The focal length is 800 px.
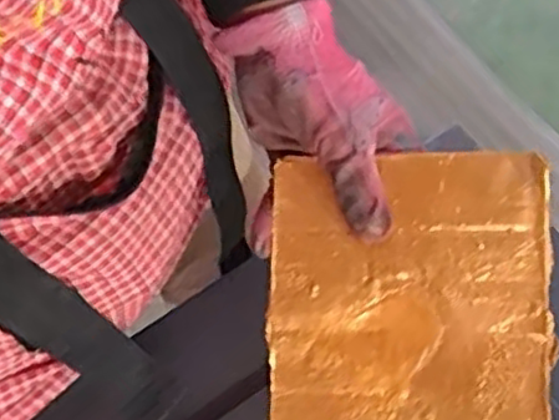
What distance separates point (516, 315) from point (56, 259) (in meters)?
0.223

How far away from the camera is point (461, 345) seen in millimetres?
385

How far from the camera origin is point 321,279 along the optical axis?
0.401 m

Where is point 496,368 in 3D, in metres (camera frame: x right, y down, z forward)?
(0.106, 0.077, 0.377)

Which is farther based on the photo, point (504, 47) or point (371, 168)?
point (504, 47)

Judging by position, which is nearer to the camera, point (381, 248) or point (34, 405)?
point (381, 248)

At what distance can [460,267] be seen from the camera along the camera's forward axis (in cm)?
39.0

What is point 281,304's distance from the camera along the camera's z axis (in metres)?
0.406

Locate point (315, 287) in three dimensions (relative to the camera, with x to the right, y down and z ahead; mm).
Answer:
(19, 39, 401)

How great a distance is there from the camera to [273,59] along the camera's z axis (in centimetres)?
38.7

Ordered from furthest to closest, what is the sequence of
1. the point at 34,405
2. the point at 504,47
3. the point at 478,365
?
the point at 504,47 > the point at 34,405 > the point at 478,365

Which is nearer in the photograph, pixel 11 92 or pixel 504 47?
pixel 11 92

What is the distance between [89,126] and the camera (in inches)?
14.53

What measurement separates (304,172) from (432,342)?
10.9 cm

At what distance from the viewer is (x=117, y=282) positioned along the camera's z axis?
427 millimetres

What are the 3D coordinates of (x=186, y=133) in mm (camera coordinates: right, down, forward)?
(-48, -39, 434)

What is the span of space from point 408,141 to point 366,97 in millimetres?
34

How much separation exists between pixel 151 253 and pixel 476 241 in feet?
0.566

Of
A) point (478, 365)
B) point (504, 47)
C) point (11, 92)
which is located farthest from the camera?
point (504, 47)

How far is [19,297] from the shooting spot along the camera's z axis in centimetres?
38.1

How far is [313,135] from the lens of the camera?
384 mm

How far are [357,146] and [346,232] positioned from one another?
0.161 feet
